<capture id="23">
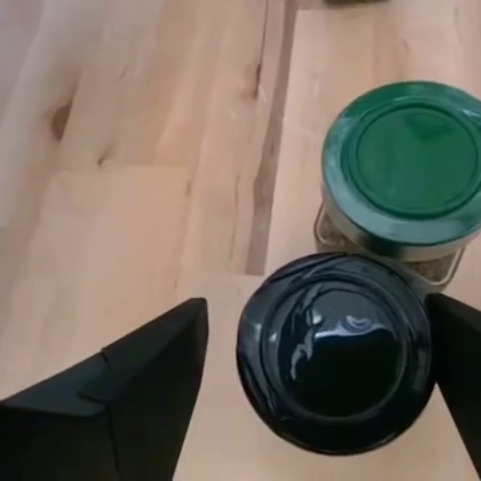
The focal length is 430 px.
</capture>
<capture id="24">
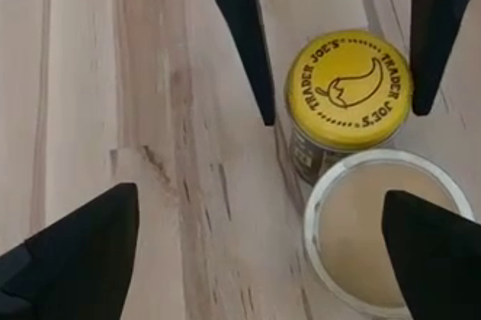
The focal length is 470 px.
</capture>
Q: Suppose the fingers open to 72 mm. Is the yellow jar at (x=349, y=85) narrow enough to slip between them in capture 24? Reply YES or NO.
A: YES
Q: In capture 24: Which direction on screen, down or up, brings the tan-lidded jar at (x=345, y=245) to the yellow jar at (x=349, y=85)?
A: up
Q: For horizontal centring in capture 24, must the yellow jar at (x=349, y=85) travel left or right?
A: left
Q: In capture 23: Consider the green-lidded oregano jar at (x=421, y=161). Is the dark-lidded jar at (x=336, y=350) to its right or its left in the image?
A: left
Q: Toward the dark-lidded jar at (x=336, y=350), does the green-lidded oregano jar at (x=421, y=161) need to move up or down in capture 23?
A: down
